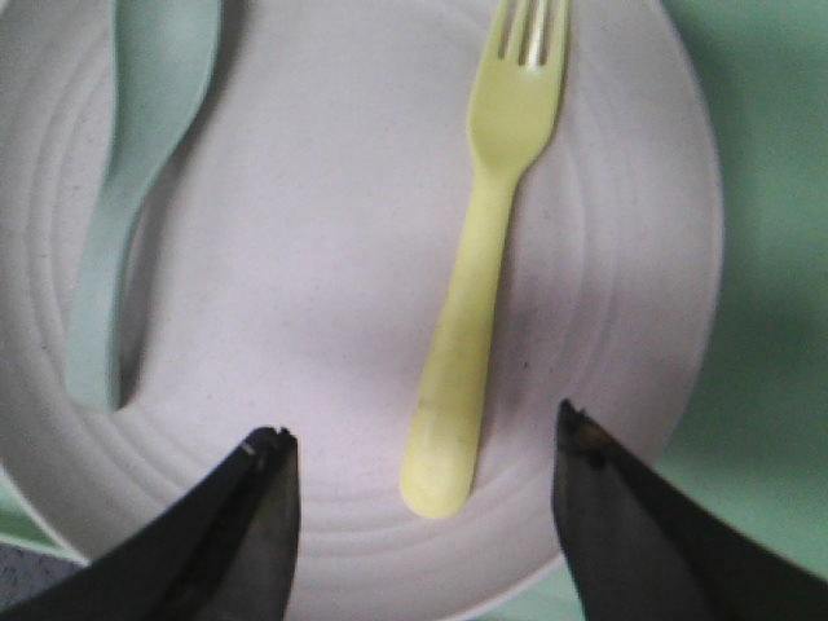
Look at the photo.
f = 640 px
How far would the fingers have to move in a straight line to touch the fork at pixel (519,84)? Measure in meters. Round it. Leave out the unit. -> 0.12
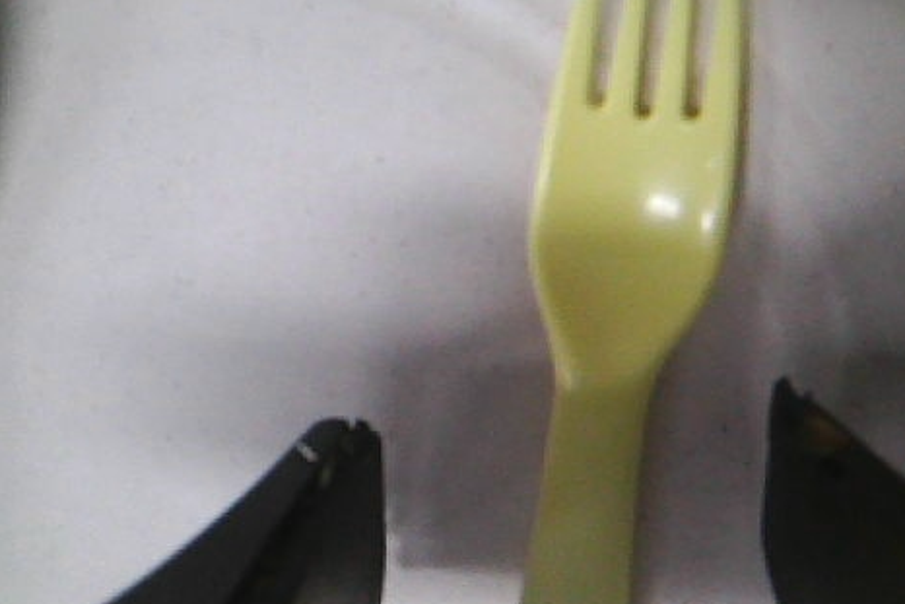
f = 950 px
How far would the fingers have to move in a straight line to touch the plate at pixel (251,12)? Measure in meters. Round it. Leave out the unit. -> 0.08
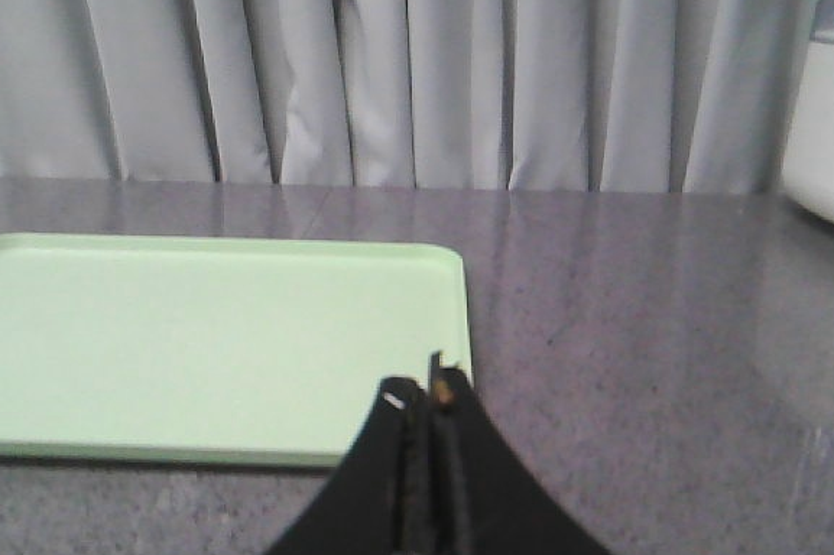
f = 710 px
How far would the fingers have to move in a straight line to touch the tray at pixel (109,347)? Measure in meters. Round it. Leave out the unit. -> 0.35
